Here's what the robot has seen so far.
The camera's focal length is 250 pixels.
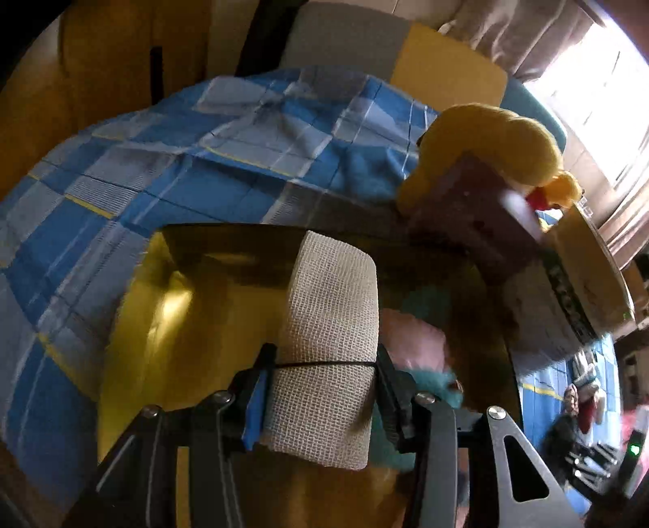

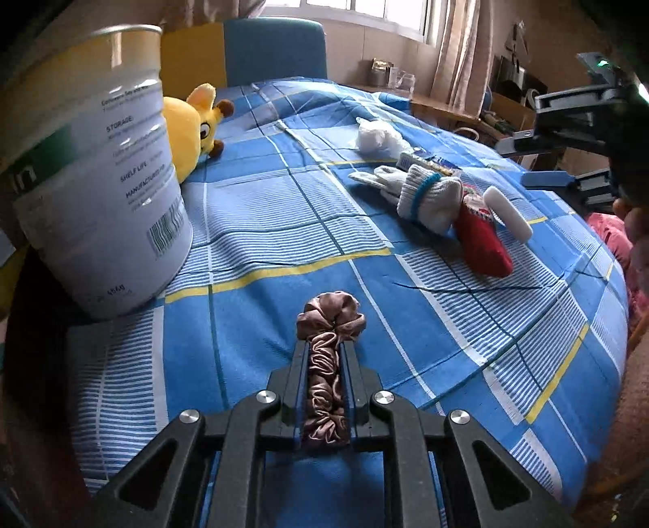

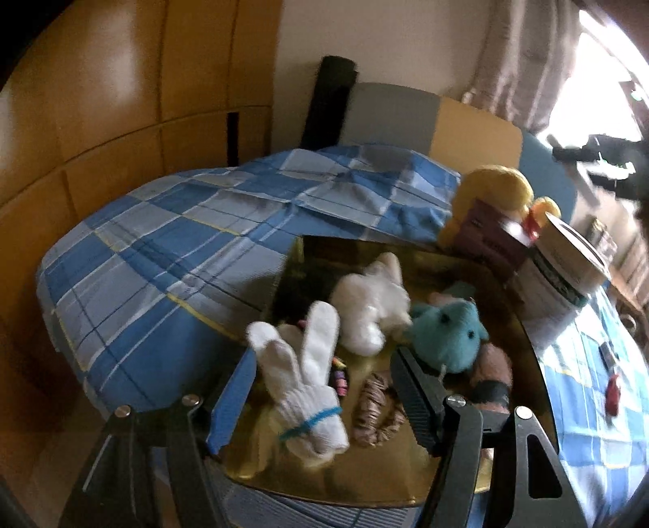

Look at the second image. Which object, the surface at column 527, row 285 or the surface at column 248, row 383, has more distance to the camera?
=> The surface at column 527, row 285.
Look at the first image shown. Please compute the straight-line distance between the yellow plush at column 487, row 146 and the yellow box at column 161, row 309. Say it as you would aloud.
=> Thirty centimetres.
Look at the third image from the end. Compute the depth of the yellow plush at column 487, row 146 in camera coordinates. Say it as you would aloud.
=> Sixteen centimetres.
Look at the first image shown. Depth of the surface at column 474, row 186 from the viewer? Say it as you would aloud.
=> Fifteen centimetres.
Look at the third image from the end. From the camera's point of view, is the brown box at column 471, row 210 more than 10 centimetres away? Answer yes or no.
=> Yes.
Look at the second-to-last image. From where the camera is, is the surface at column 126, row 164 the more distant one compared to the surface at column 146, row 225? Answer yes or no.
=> No.
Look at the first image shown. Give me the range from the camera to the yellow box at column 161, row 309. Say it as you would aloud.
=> Seventeen centimetres.
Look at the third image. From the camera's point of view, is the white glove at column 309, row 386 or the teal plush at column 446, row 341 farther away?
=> The teal plush.
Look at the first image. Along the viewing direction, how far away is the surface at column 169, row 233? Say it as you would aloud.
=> Sixteen centimetres.
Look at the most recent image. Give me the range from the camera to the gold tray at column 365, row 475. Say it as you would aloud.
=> Fifteen centimetres.
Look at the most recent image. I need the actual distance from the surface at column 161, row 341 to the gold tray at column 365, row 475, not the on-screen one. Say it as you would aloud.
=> Twenty-four centimetres.
